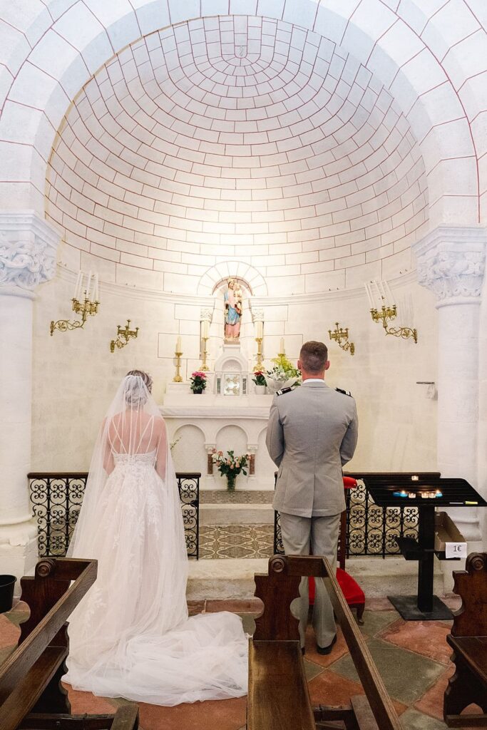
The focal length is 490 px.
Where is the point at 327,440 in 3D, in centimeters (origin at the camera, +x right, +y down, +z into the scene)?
(56, 51, 330)

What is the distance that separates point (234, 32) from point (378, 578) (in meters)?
6.80

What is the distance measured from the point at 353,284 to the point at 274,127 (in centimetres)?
284

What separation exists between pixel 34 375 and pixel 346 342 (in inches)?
182

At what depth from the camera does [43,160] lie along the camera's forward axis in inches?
190

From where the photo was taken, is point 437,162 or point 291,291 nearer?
point 437,162

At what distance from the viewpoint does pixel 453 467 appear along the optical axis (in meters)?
4.75

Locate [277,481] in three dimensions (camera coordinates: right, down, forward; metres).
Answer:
(0.25, 0.84, 3.55)

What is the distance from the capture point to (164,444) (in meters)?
3.79

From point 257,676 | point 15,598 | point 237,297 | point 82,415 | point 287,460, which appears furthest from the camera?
point 237,297

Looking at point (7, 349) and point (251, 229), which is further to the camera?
point (251, 229)

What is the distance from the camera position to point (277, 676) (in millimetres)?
2209

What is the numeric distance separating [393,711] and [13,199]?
15.6ft

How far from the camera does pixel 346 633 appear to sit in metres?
2.03

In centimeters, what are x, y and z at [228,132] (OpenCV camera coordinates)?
(-25, -384, 813)

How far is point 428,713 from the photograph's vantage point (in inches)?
111

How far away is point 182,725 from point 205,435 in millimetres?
4623

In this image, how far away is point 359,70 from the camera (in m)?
6.22

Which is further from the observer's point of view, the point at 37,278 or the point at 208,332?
the point at 208,332

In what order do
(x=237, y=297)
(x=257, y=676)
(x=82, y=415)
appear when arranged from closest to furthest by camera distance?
1. (x=257, y=676)
2. (x=82, y=415)
3. (x=237, y=297)

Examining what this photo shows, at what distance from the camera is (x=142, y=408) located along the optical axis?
12.2 feet

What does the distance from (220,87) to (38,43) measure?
137 inches

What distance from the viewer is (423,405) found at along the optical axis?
6.35 metres
